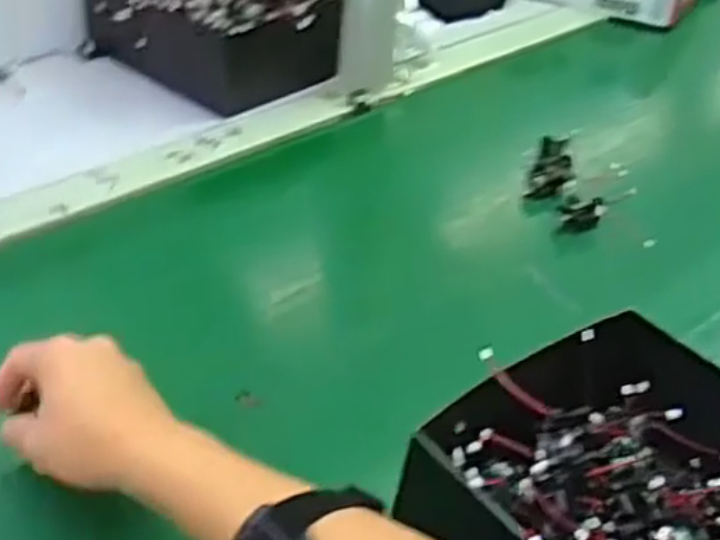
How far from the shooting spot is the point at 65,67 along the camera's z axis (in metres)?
1.00

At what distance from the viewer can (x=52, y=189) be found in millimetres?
795

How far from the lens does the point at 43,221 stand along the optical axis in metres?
0.76

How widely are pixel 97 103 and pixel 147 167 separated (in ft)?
0.47

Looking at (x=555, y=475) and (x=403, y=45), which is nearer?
(x=555, y=475)

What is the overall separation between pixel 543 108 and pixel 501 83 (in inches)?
2.48

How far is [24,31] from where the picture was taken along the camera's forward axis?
39.18 inches

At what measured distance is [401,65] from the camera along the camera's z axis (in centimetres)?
104.4

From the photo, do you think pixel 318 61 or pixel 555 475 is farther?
pixel 318 61

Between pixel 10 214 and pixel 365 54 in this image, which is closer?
pixel 10 214

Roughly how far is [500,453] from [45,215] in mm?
434

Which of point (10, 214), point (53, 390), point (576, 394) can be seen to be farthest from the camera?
point (10, 214)

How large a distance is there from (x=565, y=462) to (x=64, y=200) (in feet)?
1.59

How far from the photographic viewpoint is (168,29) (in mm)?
929

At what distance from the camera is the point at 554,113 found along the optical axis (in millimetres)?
1263

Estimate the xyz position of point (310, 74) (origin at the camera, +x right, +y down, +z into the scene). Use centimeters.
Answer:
(-5.3, -20.0, 100.5)

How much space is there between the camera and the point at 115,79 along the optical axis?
98.4 centimetres

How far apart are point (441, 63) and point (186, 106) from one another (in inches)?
11.37

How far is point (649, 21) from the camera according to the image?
123.4 centimetres

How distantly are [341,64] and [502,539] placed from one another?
0.65m

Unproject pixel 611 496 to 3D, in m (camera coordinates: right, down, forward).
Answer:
(0.121, 0.110, 0.475)

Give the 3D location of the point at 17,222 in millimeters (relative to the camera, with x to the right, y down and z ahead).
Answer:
(-278, -39, 759)

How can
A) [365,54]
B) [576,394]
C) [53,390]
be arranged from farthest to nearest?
[365,54] > [576,394] > [53,390]
